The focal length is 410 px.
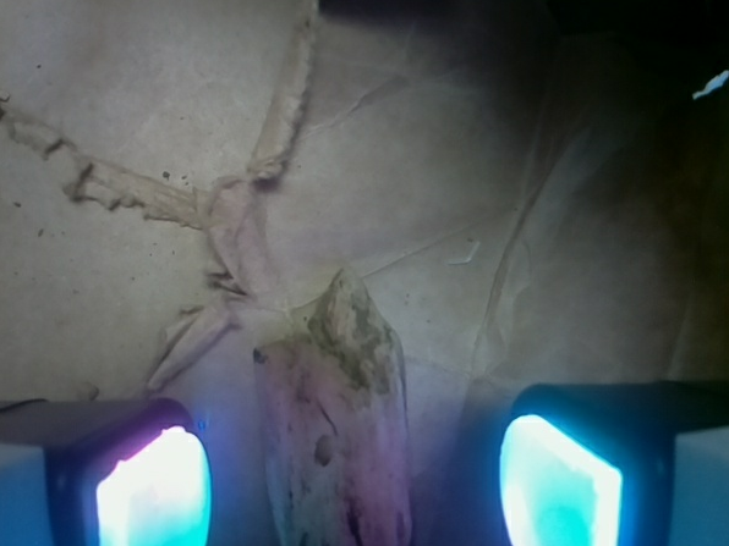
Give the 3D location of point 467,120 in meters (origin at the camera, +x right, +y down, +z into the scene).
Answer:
(0.021, -0.031, 0.082)

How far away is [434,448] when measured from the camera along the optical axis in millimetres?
80

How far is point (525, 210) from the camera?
84mm

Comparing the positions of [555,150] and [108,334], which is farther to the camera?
[555,150]

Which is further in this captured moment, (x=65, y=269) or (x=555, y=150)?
(x=555, y=150)

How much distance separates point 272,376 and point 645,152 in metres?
0.096

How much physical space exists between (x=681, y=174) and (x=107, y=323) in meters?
0.126

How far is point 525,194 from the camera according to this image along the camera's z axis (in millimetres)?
84

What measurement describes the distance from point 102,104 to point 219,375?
0.051 metres

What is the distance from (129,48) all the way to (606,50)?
98 millimetres

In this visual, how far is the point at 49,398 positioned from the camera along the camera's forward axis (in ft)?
0.195

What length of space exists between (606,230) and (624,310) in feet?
0.061

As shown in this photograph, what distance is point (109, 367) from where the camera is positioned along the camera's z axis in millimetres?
63

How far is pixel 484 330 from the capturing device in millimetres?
83

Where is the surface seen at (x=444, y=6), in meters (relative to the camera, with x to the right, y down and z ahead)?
(0.016, -0.053, 0.079)

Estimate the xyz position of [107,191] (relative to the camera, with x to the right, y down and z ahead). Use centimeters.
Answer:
(-4.3, -1.4, 6.4)

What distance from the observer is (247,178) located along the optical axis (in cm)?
7.0

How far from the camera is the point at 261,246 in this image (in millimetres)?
70

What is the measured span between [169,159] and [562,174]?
3.08 inches

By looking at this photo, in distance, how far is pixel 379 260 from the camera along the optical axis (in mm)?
77
